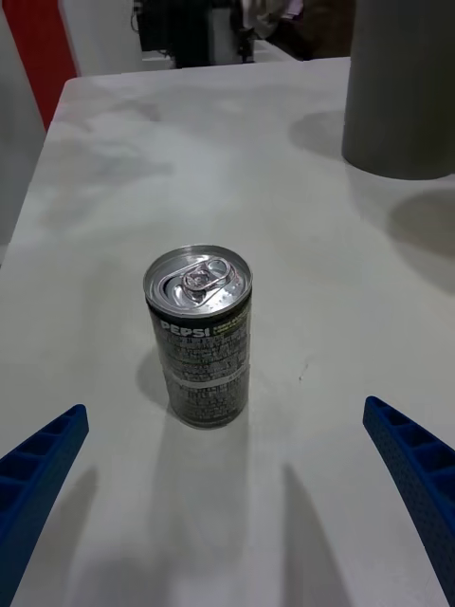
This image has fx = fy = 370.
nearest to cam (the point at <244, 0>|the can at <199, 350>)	can at <199, 350>
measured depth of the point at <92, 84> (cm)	81
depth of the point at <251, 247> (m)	0.37
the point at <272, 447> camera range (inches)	9
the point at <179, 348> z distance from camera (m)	0.18
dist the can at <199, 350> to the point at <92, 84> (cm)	86
